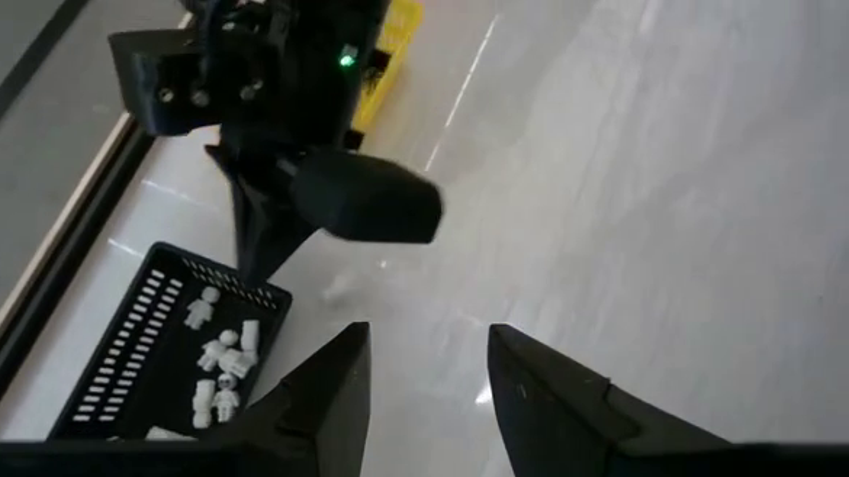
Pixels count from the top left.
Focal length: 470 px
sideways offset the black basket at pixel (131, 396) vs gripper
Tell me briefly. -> Approximately 20.8 cm to the left.
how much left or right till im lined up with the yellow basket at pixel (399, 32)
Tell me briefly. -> Probably 0.2 cm to the left.
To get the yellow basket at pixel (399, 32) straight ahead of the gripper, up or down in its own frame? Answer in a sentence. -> Move up.
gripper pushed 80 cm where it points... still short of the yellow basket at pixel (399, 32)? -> no
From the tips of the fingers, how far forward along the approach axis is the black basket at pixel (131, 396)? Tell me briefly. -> Something like 20.3 cm.
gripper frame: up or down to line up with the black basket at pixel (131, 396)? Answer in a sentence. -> Shift down.
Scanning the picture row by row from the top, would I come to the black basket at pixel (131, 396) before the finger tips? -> No.
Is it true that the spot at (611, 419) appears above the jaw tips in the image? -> No.
